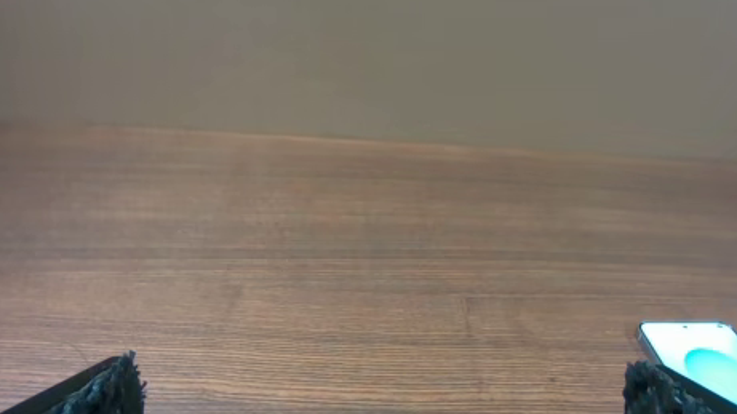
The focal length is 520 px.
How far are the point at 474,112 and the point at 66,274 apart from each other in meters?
0.45

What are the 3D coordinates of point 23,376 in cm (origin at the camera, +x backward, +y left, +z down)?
(-30.7, 19.9, 9.8)

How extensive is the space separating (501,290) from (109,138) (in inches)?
18.43

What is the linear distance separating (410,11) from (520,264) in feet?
0.99

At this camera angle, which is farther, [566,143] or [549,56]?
[566,143]

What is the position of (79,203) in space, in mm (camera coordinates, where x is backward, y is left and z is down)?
(-475, 259, -3)

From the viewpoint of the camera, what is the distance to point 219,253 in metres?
0.42

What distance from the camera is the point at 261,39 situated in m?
0.57

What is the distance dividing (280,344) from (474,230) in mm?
210

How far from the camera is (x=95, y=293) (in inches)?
14.68

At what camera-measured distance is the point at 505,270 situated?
1.371 ft

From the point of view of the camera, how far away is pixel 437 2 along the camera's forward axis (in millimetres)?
550

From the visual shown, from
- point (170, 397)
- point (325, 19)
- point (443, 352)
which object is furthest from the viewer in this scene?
point (325, 19)

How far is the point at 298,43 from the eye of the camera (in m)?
0.58

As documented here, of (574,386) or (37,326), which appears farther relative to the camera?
(37,326)

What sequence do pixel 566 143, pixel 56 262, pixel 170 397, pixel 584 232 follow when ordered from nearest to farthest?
pixel 170 397 → pixel 56 262 → pixel 584 232 → pixel 566 143

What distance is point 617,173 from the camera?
58.5 cm

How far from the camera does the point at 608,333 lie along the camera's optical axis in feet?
1.18

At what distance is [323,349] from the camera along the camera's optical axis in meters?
0.34

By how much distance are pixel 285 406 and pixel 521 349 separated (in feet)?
0.52

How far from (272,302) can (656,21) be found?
1.670 feet

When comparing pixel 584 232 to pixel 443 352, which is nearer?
pixel 443 352

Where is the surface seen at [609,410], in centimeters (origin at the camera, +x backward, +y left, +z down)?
(-30.2, -14.5, 12.2)
